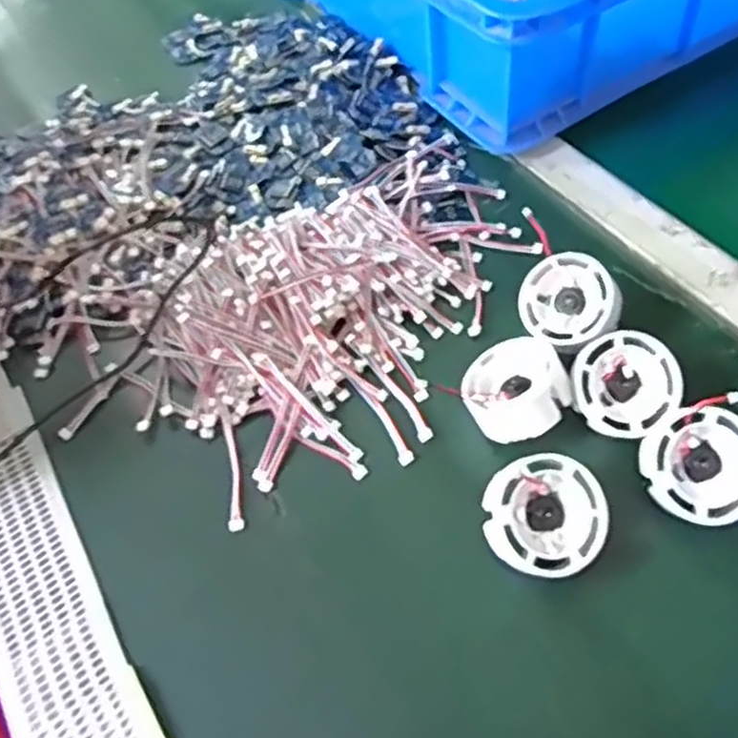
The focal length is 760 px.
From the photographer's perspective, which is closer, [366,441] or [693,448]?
[693,448]

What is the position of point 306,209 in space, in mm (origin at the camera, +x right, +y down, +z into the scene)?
(-42, -110, 513)

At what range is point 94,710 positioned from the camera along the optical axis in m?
0.382

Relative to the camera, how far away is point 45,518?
43.5 centimetres

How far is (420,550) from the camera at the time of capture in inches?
15.56

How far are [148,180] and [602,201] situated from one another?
0.322m

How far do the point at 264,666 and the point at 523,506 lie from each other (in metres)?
0.141

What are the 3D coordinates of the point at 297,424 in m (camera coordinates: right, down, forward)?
(-0.038, 0.029, 0.440)

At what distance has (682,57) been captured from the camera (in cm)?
57.1

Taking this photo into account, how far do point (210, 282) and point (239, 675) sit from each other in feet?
0.721

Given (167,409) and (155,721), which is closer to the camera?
(155,721)

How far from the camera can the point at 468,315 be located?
1.535 feet

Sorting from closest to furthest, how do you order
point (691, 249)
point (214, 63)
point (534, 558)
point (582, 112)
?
point (534, 558)
point (691, 249)
point (582, 112)
point (214, 63)

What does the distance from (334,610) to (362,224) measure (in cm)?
23.6

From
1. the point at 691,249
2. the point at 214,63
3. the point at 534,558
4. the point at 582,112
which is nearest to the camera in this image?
the point at 534,558

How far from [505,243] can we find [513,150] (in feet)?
0.278

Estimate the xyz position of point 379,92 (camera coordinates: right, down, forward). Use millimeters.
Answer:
(9, -217, 571)

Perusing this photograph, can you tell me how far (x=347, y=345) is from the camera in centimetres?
46.1

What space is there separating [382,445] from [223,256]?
16.4 centimetres

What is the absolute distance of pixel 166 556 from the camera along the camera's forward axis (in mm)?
411

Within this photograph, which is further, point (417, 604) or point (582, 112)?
point (582, 112)

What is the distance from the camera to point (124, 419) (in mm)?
465

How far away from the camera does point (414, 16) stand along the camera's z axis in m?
0.594
